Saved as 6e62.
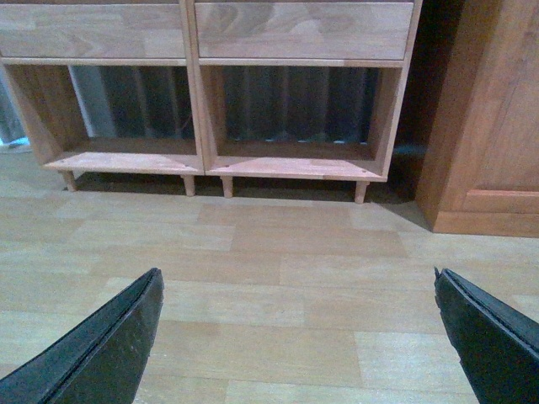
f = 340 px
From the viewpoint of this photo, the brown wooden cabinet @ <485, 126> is 33.6 inches away.
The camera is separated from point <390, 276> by 33.7 inches.
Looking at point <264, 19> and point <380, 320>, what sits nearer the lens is point <380, 320>.
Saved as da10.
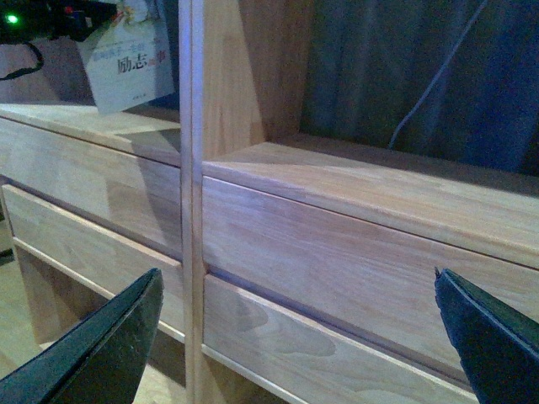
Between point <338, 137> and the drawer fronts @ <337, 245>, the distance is 16.1 inches.
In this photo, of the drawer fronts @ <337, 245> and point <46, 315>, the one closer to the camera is the drawer fronts @ <337, 245>.
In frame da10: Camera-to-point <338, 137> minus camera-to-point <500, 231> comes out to 16.5 inches.
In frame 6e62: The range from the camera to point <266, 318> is 29.3 inches.
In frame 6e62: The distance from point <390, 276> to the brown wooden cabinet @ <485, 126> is 17.9 inches.
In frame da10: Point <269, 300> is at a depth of 18.6 inches.
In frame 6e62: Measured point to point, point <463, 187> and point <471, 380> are 38.9 inches apart.
